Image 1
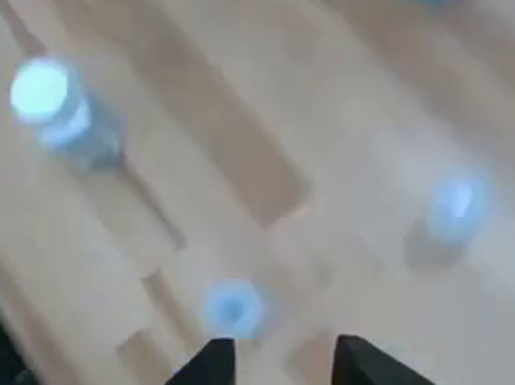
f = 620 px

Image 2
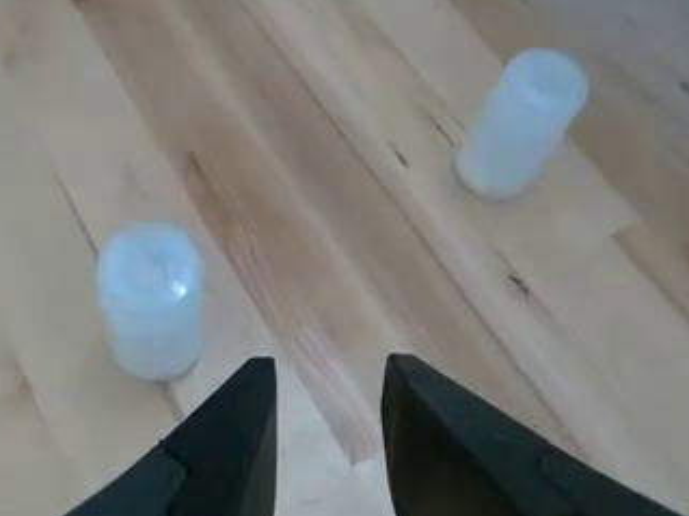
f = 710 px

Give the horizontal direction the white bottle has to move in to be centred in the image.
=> left
